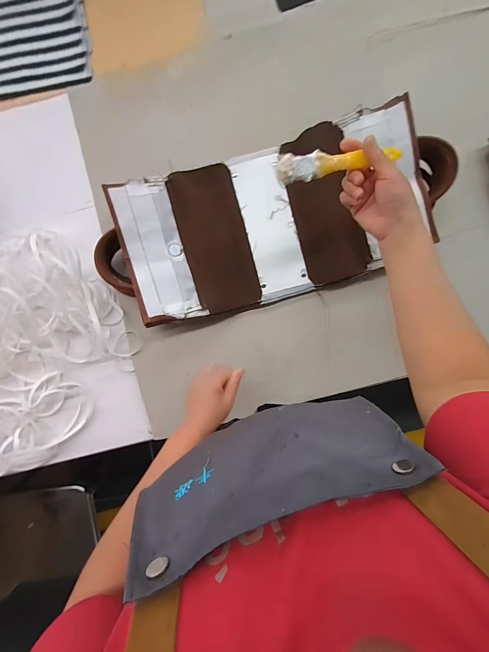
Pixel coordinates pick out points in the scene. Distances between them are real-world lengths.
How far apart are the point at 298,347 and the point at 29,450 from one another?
535 mm

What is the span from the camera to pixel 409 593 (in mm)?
150

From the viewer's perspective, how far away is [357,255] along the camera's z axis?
1.592ft

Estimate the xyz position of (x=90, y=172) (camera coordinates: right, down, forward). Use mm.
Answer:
(-284, -284, 527)

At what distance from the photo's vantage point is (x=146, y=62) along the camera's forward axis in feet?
1.624

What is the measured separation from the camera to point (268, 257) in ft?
1.675

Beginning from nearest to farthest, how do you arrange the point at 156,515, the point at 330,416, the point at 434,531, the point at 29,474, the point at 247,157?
1. the point at 434,531
2. the point at 156,515
3. the point at 330,416
4. the point at 247,157
5. the point at 29,474

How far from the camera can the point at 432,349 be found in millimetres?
328

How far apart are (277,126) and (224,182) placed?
0.156m

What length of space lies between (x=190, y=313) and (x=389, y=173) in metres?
0.336

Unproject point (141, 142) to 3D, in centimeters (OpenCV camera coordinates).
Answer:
(-18.6, -33.1, 51.7)

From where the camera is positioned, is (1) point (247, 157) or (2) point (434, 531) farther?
(1) point (247, 157)

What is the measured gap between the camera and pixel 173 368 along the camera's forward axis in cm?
53.5

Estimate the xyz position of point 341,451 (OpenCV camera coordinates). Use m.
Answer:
(0.076, 0.098, 0.224)

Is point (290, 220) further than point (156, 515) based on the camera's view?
Yes

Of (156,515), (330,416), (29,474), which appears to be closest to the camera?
(156,515)

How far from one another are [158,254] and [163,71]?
1.053 ft

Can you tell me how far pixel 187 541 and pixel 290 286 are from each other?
0.408m

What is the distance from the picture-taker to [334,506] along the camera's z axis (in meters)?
0.194

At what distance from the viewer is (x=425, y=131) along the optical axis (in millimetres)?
559

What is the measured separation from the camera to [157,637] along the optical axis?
156 millimetres

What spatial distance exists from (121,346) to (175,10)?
587mm
